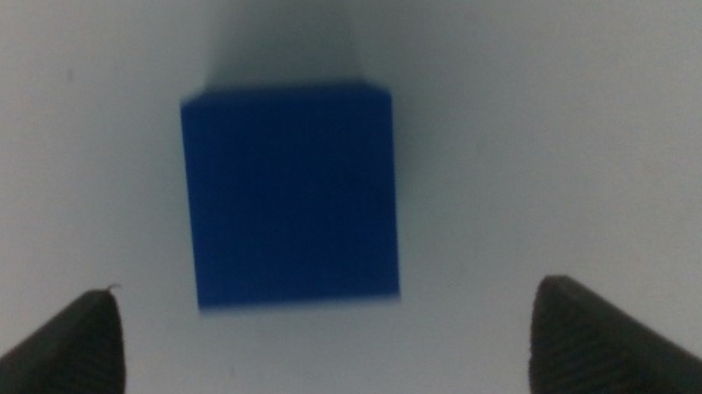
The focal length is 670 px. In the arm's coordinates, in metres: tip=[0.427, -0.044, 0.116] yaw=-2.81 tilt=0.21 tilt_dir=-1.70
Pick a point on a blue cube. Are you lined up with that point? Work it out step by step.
Blue cube: pixel (292, 197)
Going straight down, the gripper lands at: (301, 254)
Error right in the picture ≈ -0.001 m
Error up in the picture ≈ 0.014 m
Picture right, in the arm's axes = (cos(yaw), sin(yaw)) = (cos(-2.81), sin(-2.81)) = (-0.946, -0.326)
Picture up, in the arm's axes = (-sin(yaw), cos(yaw)) = (0.326, -0.946)
Move = error right · picture right + error up · picture up = -0.001 · (-0.946, -0.326) + 0.014 · (0.326, -0.946) = (0.006, -0.013) m
Goal = tip + move = (0.427, -0.044) + (0.006, -0.013) = (0.433, -0.057) m
Length of the move = √(0.006² + (-0.013)²) = 0.014 m
Lined up (within 0.02 m)? 0.014 < 0.02, so yes
